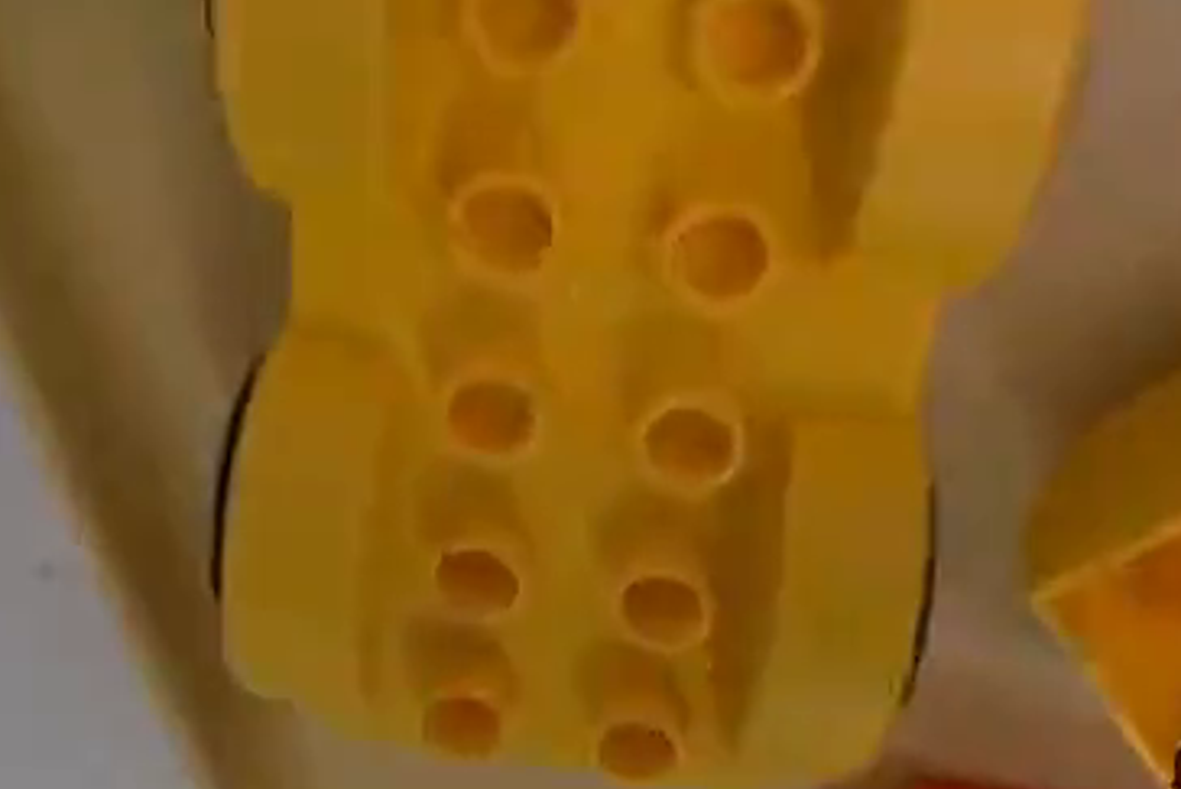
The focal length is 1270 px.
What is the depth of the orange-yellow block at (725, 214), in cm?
9.3
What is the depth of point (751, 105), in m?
0.093
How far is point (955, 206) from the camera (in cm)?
8.7
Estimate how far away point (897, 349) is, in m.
0.100
